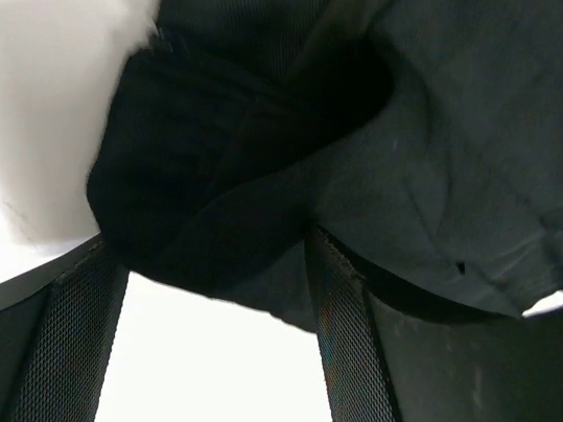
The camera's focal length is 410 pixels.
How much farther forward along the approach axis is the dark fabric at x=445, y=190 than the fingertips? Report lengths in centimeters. 3.1 cm.
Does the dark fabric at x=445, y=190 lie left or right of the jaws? Right.
